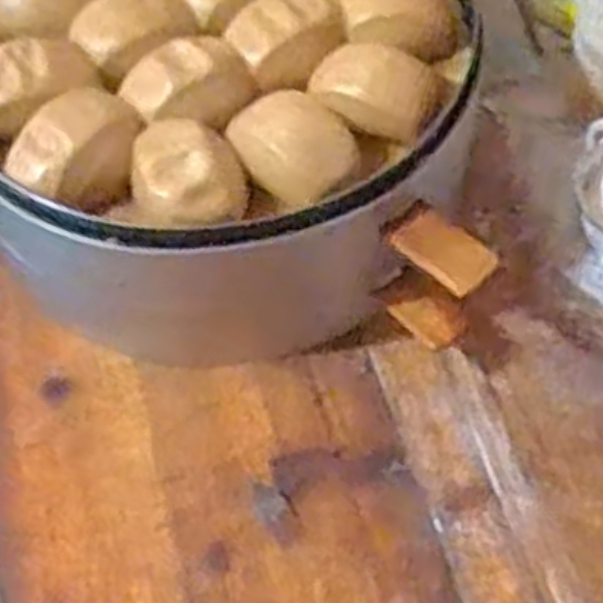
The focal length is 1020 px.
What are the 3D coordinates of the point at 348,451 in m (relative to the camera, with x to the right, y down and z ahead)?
(0.039, 0.124, 0.834)

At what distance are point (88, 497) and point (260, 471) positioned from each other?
0.456 ft

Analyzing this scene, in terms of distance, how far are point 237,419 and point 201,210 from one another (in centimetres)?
19.2

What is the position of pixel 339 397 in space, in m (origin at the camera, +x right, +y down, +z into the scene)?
(0.033, 0.081, 0.859)

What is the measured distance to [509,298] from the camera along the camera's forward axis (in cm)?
90.4

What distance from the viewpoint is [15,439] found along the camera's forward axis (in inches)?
34.16

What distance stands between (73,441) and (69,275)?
13.8 centimetres

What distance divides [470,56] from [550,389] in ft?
0.943

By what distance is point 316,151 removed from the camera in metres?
0.776

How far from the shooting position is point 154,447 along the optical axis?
2.787 ft

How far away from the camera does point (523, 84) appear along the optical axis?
1054 mm

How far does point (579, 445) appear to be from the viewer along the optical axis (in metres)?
0.830

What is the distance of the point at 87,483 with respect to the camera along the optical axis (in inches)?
33.18

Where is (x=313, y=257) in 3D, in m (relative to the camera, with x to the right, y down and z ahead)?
(0.011, -0.039, 0.900)

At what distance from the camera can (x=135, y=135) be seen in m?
0.774

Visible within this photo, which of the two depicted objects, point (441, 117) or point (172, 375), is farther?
point (172, 375)

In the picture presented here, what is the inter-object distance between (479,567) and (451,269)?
0.235m

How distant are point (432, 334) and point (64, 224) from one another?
0.991ft

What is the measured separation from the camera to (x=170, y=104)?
2.554 ft
